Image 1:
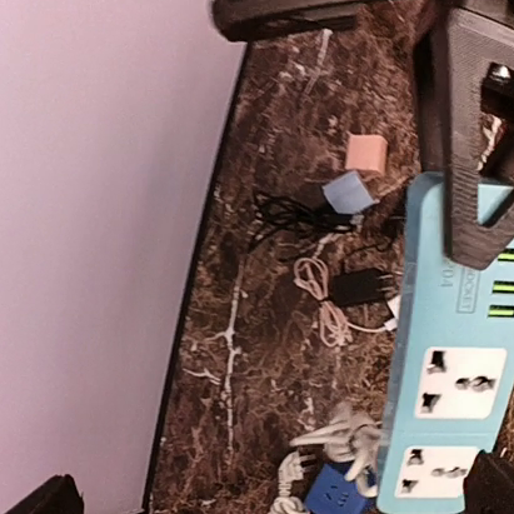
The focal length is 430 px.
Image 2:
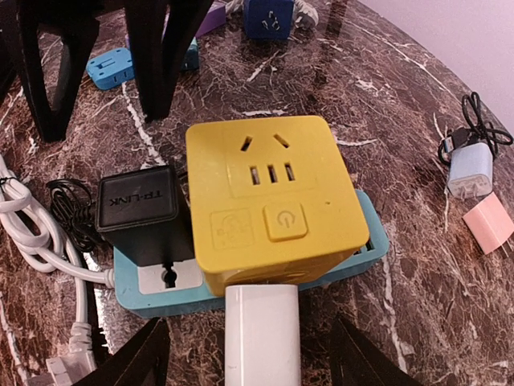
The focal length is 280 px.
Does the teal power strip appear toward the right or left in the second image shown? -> left
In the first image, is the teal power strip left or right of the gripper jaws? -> right
